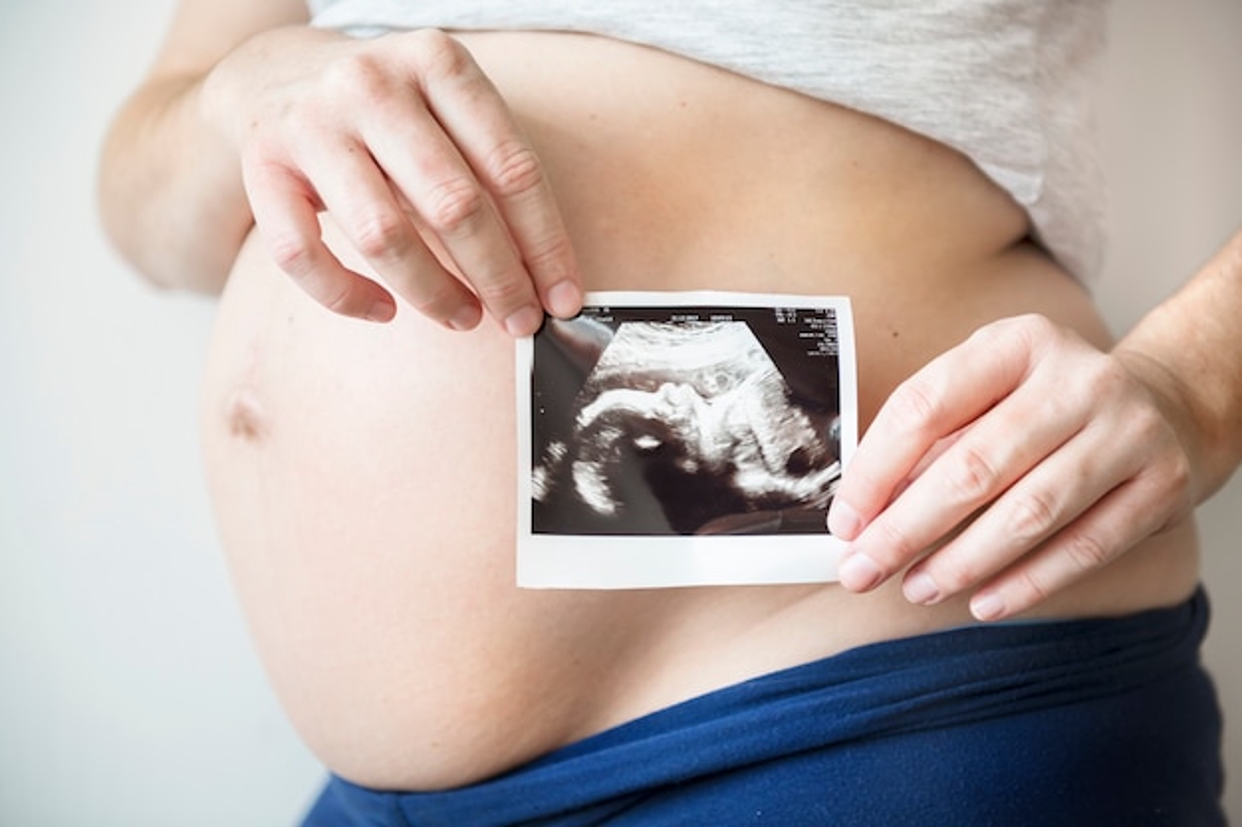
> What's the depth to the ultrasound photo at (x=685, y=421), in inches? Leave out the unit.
22.1
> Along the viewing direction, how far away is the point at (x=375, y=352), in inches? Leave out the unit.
22.8
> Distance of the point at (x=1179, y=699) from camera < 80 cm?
yes
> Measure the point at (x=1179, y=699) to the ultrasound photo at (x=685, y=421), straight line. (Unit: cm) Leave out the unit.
20.4
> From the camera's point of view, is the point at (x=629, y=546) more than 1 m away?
no
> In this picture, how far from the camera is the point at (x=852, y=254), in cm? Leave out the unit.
58.8
